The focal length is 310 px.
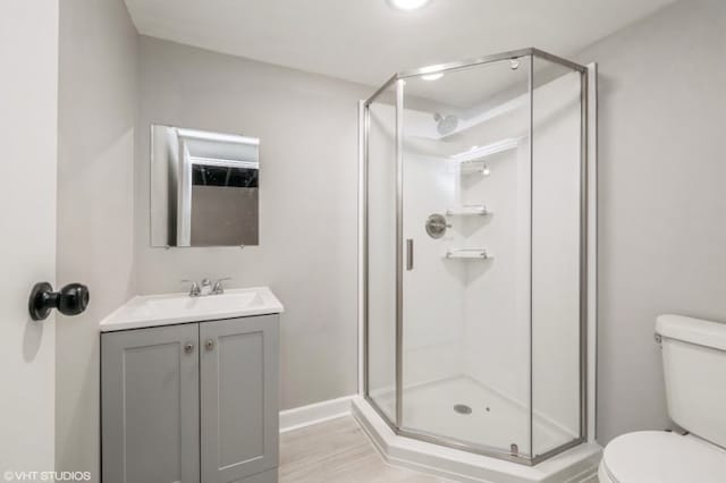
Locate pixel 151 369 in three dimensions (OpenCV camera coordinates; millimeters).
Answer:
(-879, 530, 1272)

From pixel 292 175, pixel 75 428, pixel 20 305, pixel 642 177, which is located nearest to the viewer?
pixel 20 305

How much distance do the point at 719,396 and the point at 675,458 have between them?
35cm

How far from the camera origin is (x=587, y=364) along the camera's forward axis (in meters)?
1.76

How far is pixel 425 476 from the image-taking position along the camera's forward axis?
159 centimetres

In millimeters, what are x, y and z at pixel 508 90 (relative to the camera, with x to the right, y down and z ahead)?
(892, -927, 1876)

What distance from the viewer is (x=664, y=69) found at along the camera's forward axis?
1461 mm

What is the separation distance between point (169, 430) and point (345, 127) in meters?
1.97

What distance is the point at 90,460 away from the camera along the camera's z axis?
1120mm

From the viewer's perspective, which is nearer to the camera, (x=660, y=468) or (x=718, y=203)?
(x=660, y=468)

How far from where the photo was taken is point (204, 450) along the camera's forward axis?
4.47ft

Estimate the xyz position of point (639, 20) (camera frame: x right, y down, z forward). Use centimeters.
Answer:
(139, -111, 155)

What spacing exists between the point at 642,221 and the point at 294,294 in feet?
6.52

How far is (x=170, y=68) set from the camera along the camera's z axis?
175 cm

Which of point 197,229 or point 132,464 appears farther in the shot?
point 197,229

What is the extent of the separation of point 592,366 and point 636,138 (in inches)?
49.4

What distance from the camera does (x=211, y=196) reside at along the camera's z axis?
6.09ft

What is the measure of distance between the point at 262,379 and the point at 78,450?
647 mm

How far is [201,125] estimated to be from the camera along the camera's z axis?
1.83m

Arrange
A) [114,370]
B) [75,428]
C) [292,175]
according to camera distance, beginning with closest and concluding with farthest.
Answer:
1. [75,428]
2. [114,370]
3. [292,175]

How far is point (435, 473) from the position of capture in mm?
1599

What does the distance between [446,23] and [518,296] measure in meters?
1.67
